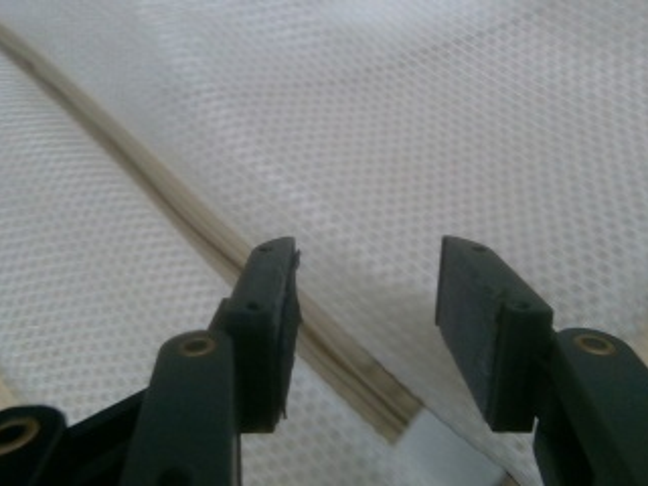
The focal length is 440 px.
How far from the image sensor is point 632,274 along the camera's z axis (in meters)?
0.148

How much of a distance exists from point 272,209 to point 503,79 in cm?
11.9

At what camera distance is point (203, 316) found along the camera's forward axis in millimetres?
164

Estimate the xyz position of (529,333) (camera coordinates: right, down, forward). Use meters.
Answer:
(0.033, 0.014, 0.070)

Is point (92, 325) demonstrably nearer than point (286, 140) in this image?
Yes

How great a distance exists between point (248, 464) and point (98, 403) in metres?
0.059

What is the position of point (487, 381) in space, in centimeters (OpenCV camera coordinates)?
(2.9, 2.4, 7.7)

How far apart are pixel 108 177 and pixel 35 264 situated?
0.049 m

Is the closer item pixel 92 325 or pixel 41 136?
pixel 92 325

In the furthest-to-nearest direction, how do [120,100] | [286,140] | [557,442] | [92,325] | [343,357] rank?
[120,100], [286,140], [92,325], [343,357], [557,442]

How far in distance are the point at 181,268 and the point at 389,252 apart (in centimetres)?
8.3

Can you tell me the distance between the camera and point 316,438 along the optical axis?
0.449ft

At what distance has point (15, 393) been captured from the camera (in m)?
0.163

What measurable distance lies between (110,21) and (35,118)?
69mm

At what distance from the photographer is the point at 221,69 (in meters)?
0.216

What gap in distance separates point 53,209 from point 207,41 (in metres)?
0.111

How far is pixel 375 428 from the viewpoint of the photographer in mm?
138

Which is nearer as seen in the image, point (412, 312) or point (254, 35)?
point (412, 312)

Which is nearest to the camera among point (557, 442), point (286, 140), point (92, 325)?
point (557, 442)

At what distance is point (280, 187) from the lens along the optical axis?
180 mm

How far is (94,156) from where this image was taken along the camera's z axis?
212 mm

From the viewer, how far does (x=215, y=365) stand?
0.062m

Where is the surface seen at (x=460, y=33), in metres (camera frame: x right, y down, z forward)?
(0.064, -0.098, 0.204)
